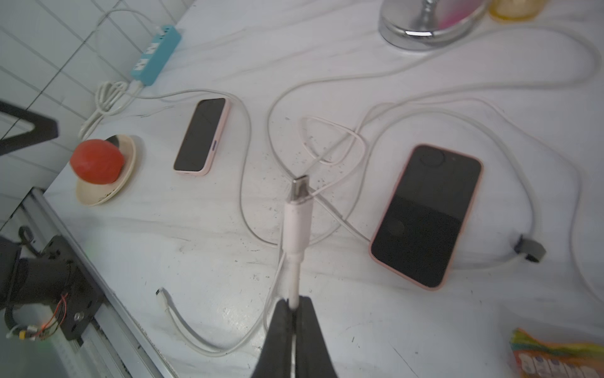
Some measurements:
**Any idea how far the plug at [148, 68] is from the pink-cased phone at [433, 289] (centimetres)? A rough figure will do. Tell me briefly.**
Straight-line distance, the plug at [148, 68] to the pink-cased phone at [433, 289]: 68 cm.

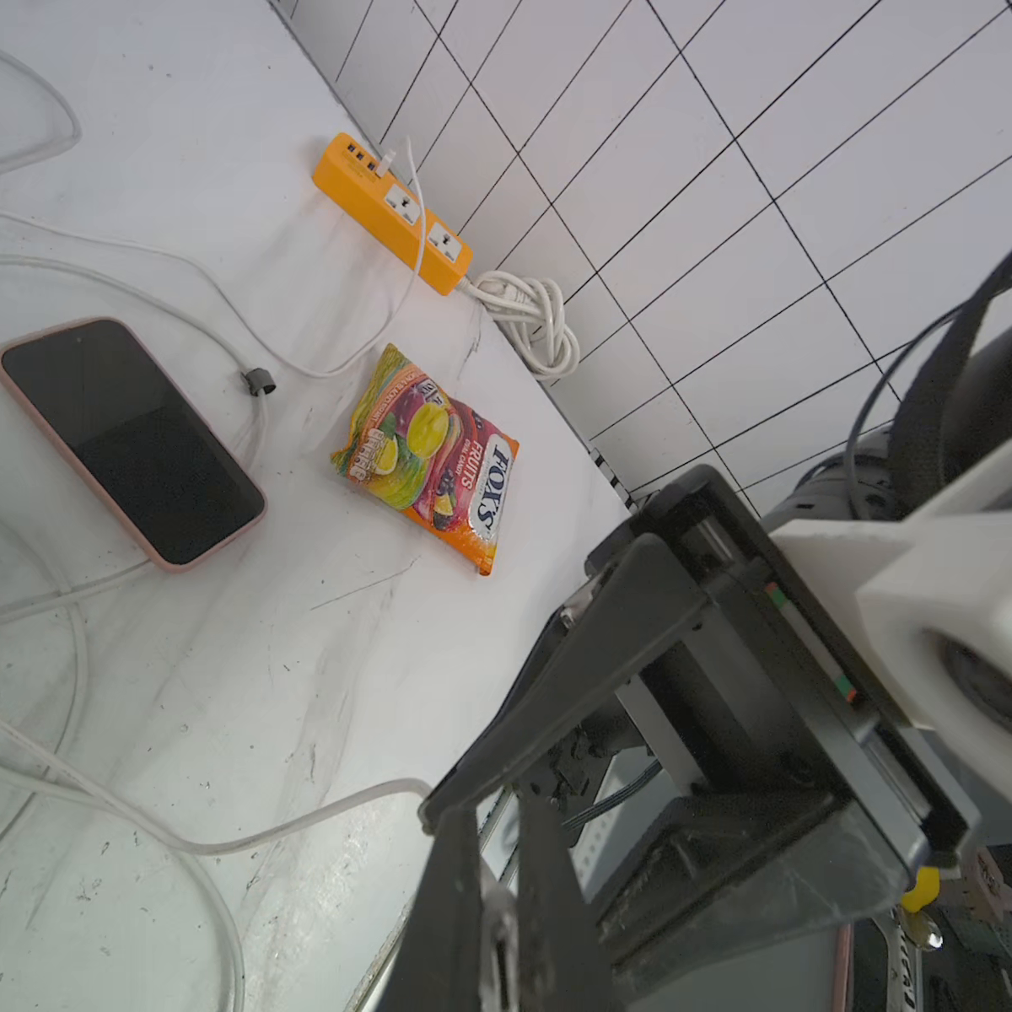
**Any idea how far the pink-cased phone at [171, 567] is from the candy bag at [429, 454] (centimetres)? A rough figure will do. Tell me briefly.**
Straight-line distance, the pink-cased phone at [171, 567] to the candy bag at [429, 454]: 20 cm.

